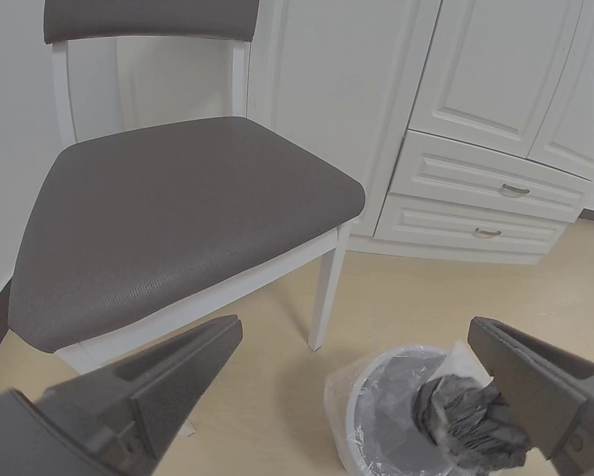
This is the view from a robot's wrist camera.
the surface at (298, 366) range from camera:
55.6 cm
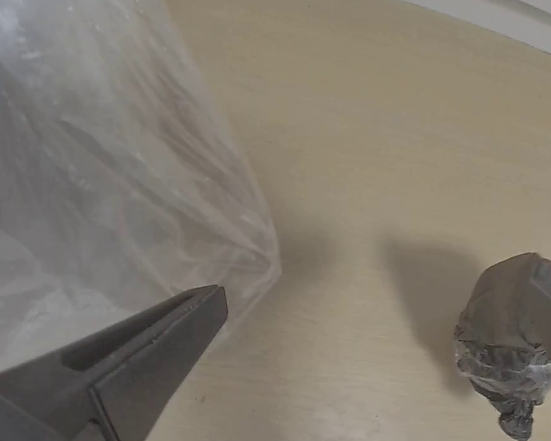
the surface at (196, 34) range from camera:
39.2 cm
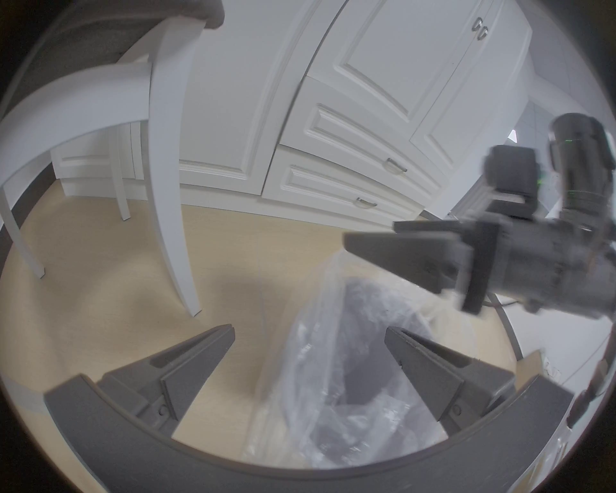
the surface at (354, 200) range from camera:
62.0 cm
